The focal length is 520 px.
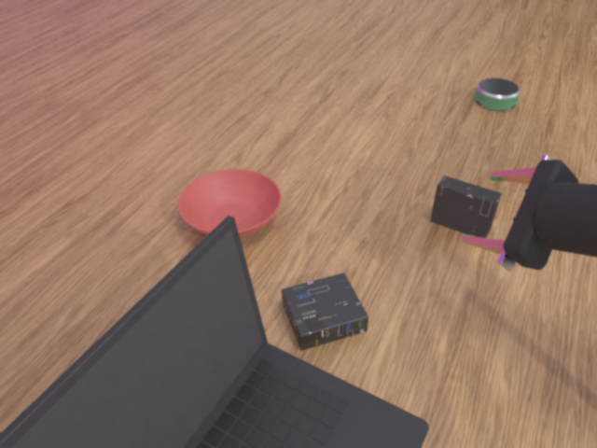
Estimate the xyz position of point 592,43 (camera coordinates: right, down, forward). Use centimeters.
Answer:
(72.6, -44.5, 128.4)

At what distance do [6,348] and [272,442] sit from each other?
1.158ft

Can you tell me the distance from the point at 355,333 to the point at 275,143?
0.450 meters

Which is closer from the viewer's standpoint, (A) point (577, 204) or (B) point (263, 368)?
(A) point (577, 204)

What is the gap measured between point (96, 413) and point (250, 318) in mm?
202

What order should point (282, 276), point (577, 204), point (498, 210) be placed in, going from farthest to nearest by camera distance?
point (498, 210) > point (282, 276) > point (577, 204)

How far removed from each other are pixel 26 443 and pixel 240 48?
3.641ft

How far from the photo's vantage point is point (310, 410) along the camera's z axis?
0.553 meters

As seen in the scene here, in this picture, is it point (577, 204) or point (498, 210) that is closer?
point (577, 204)

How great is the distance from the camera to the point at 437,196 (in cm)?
76.1

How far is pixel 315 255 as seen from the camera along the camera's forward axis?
2.447 feet

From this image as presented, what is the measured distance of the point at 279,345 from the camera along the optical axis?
63.1 cm

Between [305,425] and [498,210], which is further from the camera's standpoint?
[498,210]

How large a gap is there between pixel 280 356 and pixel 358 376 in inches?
3.67

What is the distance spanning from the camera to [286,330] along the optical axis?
64.7 centimetres

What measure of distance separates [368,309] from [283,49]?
2.732ft

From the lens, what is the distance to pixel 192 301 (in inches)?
18.90

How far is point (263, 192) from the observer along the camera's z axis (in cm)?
82.1

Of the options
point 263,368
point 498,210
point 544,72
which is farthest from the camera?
point 544,72

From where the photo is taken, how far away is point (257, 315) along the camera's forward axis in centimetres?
58.8

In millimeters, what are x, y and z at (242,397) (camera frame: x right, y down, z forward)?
(-60, 188, 566)

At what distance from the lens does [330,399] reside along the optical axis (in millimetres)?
563

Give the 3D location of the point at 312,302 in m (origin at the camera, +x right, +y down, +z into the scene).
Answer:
(0.017, 0.097, 0.641)
